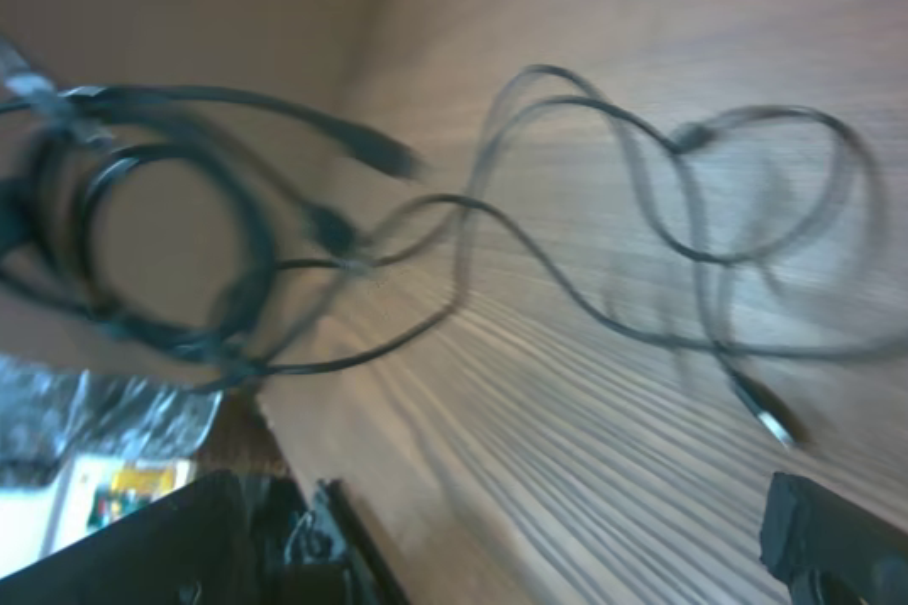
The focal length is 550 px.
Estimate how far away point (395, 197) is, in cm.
58.8
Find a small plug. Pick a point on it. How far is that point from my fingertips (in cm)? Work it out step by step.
Where the fingertips would meet: at (511, 500), depth ≈ 9.5 cm
Small plug: at (764, 404), depth ≈ 22.4 cm
Ahead = object depth − fingertip depth = 22.4 − 9.5 = 12.9 cm
Right of the fingertips ≈ 10.3 cm
Down from the fingertips ≈ 0.8 cm
Straight-line distance = √(ahead² + right² + down²) = √(12.9² + 10.3² + 0.8²) = 16.5 cm
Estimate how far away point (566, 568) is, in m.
0.290
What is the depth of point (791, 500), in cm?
8.8
